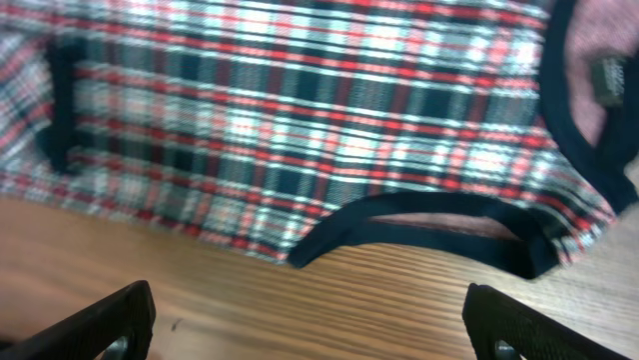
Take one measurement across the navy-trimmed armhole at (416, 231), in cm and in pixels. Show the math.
Actual size ≈ 15.9 cm
Edge pixels: (314, 227), (545, 238)
Apparent size = √((545 - 314)² + (238 - 227)²) = 231 px
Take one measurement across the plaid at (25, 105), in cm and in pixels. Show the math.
Actual size ≈ 9.8 cm
Edge pixels: (25, 37), (25, 152)
Apparent size = 152 - 37 = 115 px
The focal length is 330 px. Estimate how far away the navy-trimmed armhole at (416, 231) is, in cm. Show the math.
Depth = focal length · actual size / apparent size = 330 · 15.9 / 231 = 22.7 cm
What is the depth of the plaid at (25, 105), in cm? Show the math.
Depth = focal length · actual size / apparent size = 330 · 9.8 / 115 = 28.1 cm
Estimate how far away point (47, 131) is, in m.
0.27
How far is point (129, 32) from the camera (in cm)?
23.7
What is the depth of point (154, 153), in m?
0.27
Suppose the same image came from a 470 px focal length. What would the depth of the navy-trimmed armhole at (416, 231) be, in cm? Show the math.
Depth = focal length · actual size / apparent size = 470 · 15.9 / 231 = 32.4 cm
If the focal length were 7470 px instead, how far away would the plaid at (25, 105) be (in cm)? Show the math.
Depth = focal length · actual size / apparent size = 7470 · 9.8 / 115 = 636.6 cm
